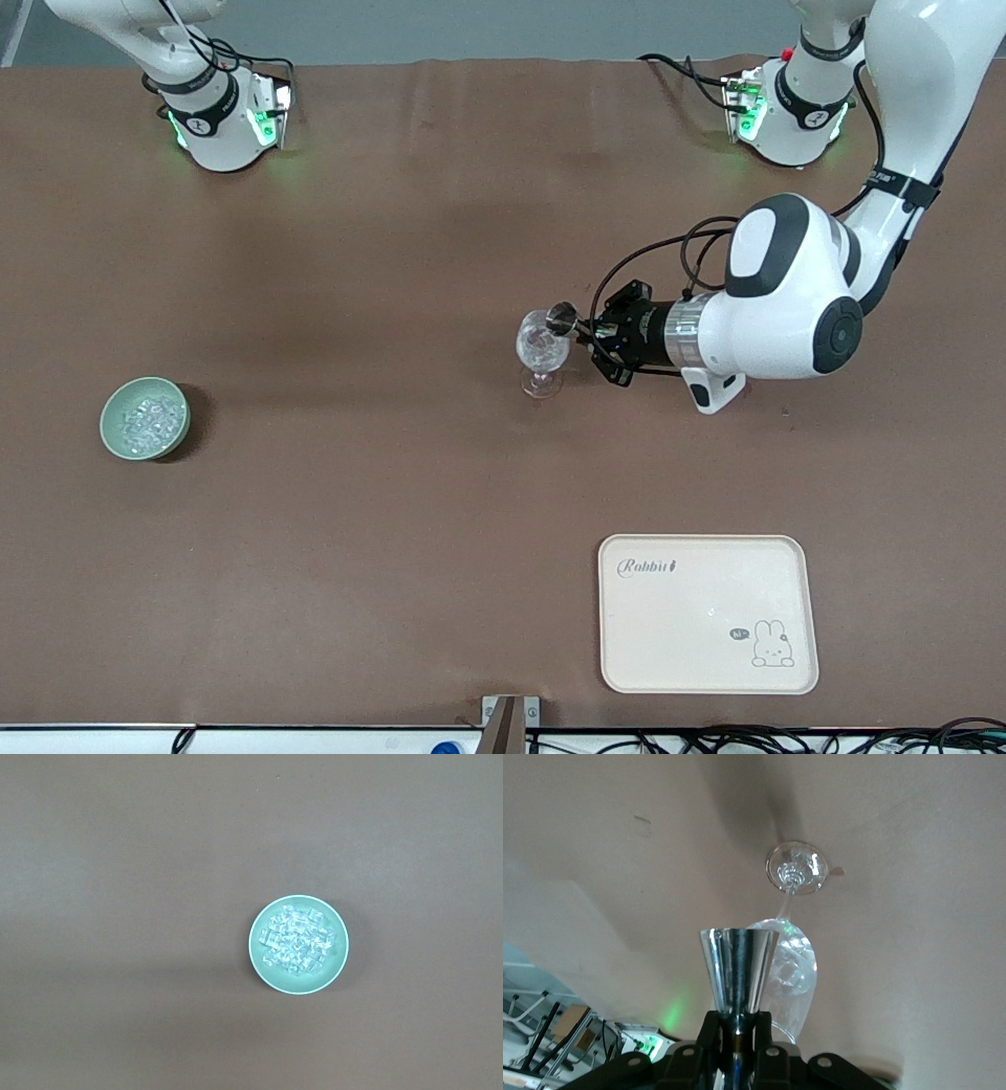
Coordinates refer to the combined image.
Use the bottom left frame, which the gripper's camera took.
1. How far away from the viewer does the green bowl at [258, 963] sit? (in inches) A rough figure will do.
about 22in
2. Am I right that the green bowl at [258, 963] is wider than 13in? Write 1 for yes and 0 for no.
0
